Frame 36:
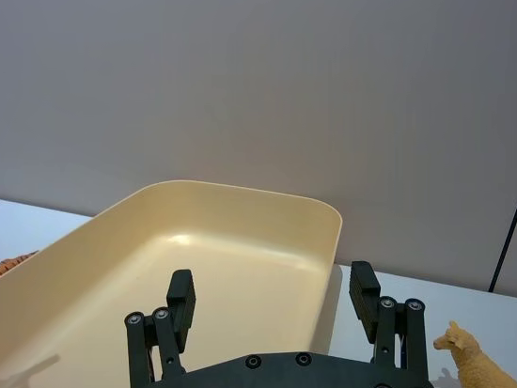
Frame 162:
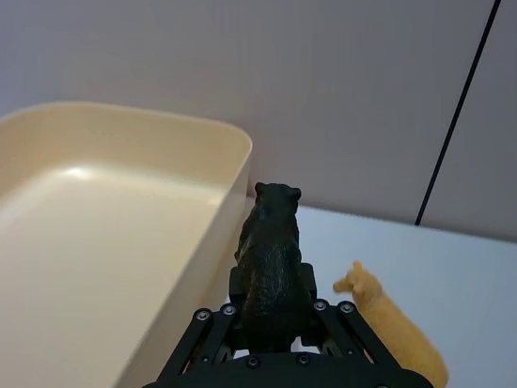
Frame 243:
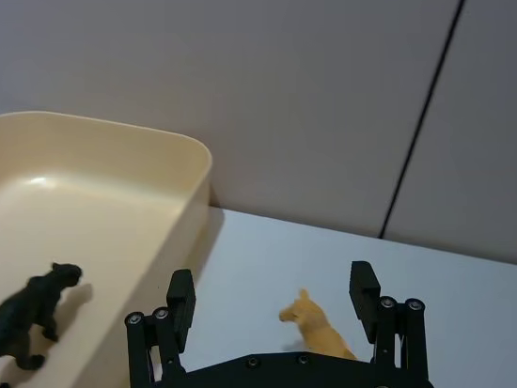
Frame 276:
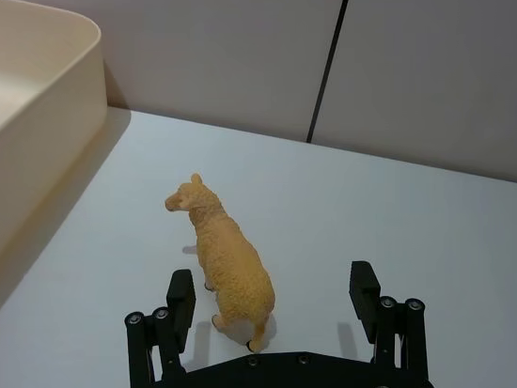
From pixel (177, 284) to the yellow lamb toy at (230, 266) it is 2.8 centimeters.
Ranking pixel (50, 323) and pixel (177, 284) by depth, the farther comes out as pixel (50, 323).
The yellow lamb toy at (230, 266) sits 18.1 centimeters from the camera.
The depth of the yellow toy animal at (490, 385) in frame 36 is 24.1 centimeters.
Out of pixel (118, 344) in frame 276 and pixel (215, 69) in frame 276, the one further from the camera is pixel (215, 69) in frame 276.
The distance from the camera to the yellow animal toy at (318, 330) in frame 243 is 22.7 centimeters.
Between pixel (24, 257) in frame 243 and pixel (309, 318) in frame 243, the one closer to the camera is pixel (309, 318) in frame 243.
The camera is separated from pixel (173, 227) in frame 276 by 26.1 centimeters.
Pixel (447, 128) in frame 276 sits 30.5 centimeters from the camera.
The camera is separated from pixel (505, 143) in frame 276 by 30.5 centimeters.
